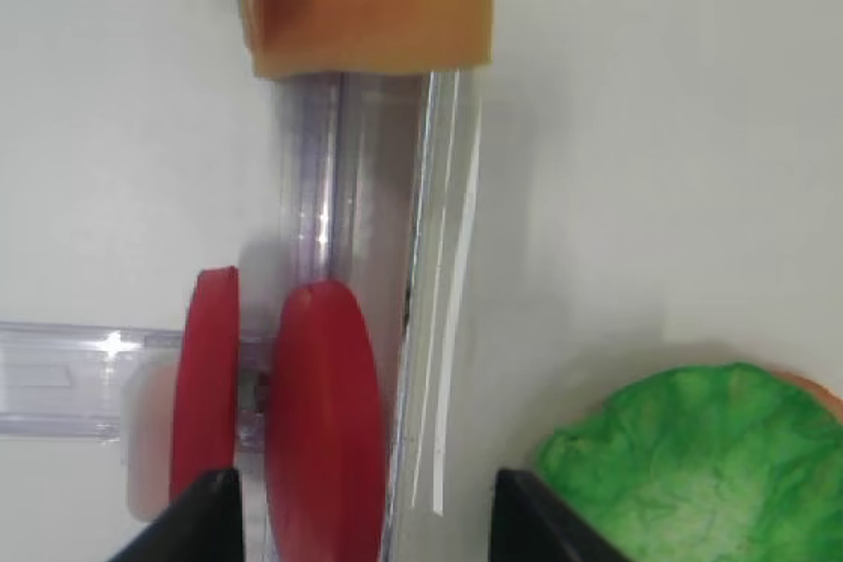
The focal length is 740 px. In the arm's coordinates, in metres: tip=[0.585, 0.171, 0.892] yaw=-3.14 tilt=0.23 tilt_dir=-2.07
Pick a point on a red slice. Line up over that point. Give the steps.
Red slice: at (325, 460)
Spot straight below the gripper: (349, 435)
Offset right in the picture: about -0.004 m
Offset up in the picture: about -0.006 m
Picture right, in the arm's axes = (cos(yaw), sin(yaw)) = (cos(-3.14), sin(-3.14)) = (-1.000, -0.002)
Picture up, in the arm's axes = (-sin(yaw), cos(yaw)) = (0.002, -1.000)
Move = offset right * picture right + offset up * picture up = -0.004 * (-1.000, -0.002) + (-0.006) * (0.002, -1.000) = (0.004, 0.006) m
New position = tip + move = (0.585, 0.171) + (0.004, 0.006) = (0.589, 0.177) m
Distance to move = sqrt(0.004^2 + 0.006^2) = 0.007 m
Already lined up (within 0.02 m)? 0.007 < 0.02, so yes
